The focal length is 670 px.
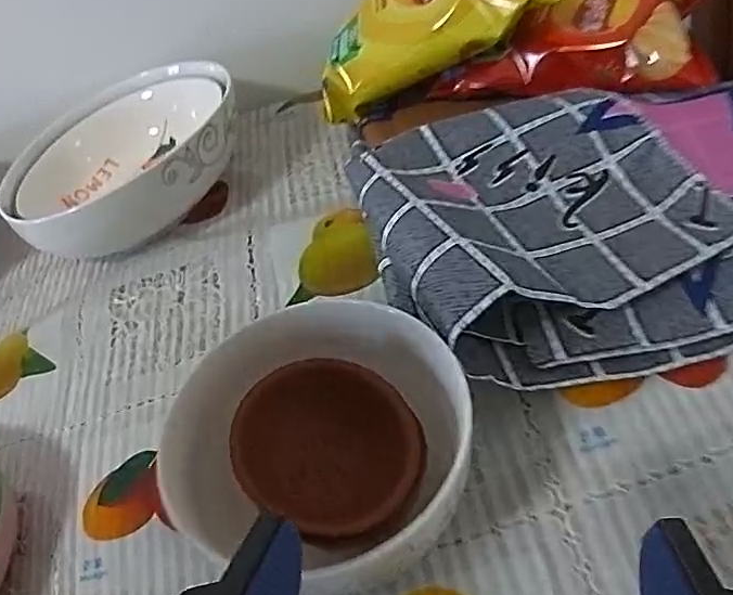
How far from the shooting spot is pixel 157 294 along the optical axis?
41.1 centimetres

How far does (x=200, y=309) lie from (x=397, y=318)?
0.551 ft

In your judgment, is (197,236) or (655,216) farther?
(197,236)

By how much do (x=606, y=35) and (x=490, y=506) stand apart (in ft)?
1.007

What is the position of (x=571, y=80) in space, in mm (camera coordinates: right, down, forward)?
(132, -147, 414)

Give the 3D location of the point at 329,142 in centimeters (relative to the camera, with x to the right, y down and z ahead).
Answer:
(-2.9, -11.4, 48.6)

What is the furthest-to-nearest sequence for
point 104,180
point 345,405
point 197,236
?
1. point 104,180
2. point 197,236
3. point 345,405

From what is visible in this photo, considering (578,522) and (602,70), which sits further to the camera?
(602,70)

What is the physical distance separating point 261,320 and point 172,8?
359 millimetres

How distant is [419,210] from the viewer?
309 mm

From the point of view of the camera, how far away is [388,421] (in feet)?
0.825

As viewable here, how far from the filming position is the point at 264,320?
28.2cm

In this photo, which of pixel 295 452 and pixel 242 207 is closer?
pixel 295 452

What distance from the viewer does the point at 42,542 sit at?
0.995 feet

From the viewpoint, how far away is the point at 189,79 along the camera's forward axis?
0.504 metres

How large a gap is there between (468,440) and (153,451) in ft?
0.598

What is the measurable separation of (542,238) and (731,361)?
10.8 cm

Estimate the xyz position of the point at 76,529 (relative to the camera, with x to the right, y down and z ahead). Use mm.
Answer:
(-152, 113, 304)

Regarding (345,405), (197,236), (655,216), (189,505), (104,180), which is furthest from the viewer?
(104,180)

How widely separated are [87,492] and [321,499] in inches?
6.22

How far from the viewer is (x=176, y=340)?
1.240 ft

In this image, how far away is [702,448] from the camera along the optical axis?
9.85 inches

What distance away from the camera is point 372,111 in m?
0.482
